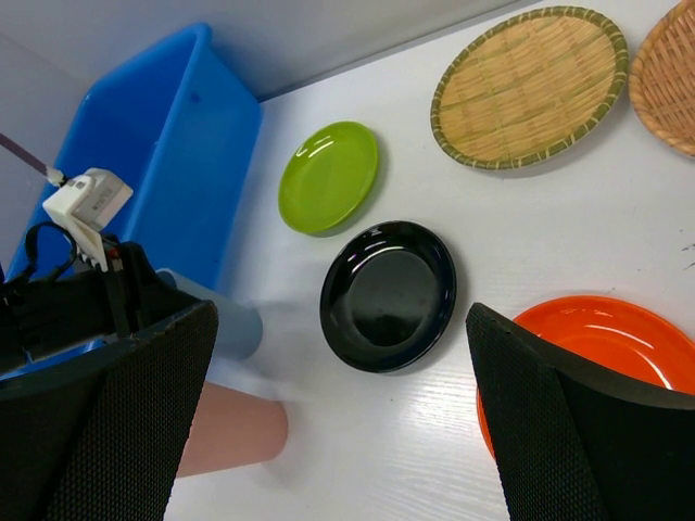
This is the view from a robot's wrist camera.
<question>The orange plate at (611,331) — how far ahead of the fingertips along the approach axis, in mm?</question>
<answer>It's 73 mm.</answer>
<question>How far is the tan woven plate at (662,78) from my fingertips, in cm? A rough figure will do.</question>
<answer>Looks like 35 cm.</answer>
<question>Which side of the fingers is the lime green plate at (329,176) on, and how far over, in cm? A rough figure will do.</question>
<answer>For the lime green plate at (329,176): 3 cm to the left.</answer>
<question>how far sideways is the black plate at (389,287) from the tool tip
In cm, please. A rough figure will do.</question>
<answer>Should be 4 cm to the right.</answer>
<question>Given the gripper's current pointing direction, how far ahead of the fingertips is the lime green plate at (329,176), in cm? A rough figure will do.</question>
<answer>About 33 cm, forward only.</answer>
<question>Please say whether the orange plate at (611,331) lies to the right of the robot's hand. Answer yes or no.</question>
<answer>Yes</answer>
